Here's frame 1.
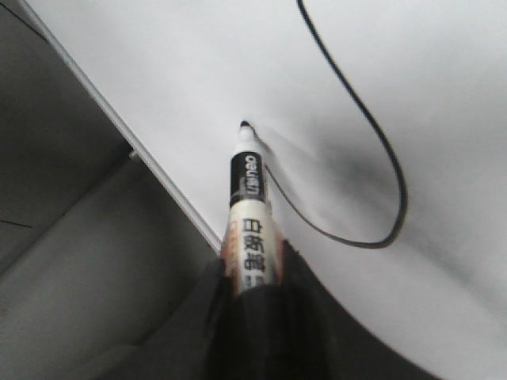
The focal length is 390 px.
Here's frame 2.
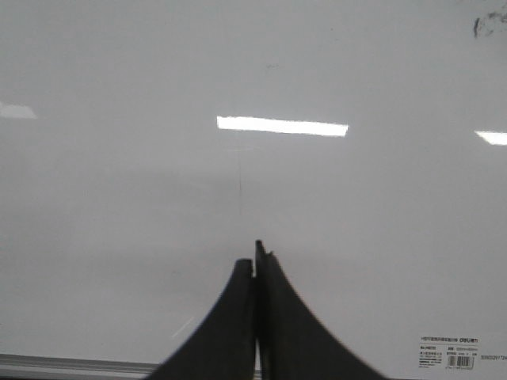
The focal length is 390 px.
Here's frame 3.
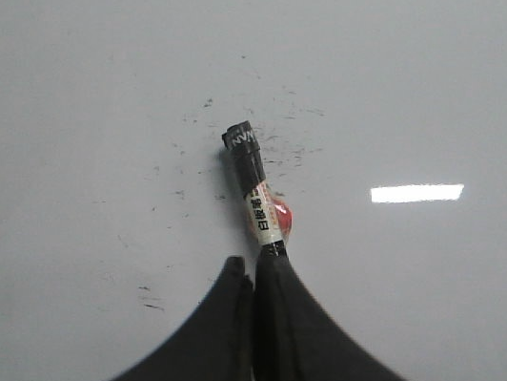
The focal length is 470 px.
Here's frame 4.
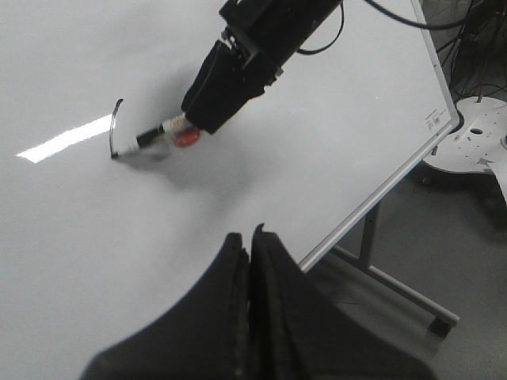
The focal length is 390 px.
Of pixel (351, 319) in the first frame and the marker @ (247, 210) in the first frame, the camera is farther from the marker @ (247, 210) in the first frame.
